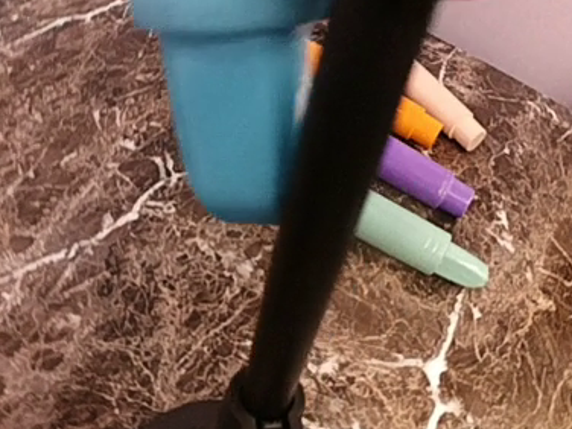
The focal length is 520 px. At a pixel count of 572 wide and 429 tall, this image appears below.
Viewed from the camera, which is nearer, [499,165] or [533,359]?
[533,359]

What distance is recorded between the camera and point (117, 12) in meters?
0.503

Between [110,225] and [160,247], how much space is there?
38mm

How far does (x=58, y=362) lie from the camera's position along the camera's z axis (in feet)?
0.854

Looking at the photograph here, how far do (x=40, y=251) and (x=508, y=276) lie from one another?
1.064 feet

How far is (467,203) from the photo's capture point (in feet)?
1.217

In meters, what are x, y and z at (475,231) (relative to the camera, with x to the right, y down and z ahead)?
(0.145, 0.014, 0.383)

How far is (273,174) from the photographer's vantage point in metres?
0.075

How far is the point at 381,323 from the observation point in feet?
1.033

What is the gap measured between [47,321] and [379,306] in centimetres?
20.2

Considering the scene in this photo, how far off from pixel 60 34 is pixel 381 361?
1.368 ft

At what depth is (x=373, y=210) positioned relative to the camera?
33.8cm

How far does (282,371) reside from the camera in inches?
3.95

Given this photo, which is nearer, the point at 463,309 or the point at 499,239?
the point at 463,309

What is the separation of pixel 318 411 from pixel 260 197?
0.731ft

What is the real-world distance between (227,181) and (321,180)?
1.6 cm

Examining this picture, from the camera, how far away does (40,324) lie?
27.2cm

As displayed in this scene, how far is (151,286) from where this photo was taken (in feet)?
0.996

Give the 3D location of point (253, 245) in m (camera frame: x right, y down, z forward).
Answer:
(-0.021, 0.020, 0.338)

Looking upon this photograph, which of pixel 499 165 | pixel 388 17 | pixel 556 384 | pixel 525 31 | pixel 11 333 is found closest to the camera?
pixel 388 17

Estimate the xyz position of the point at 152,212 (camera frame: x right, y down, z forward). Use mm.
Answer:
(-89, -1, 341)

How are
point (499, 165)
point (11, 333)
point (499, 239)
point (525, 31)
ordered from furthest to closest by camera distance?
point (525, 31)
point (499, 165)
point (499, 239)
point (11, 333)

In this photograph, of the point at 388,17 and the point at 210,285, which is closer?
the point at 388,17
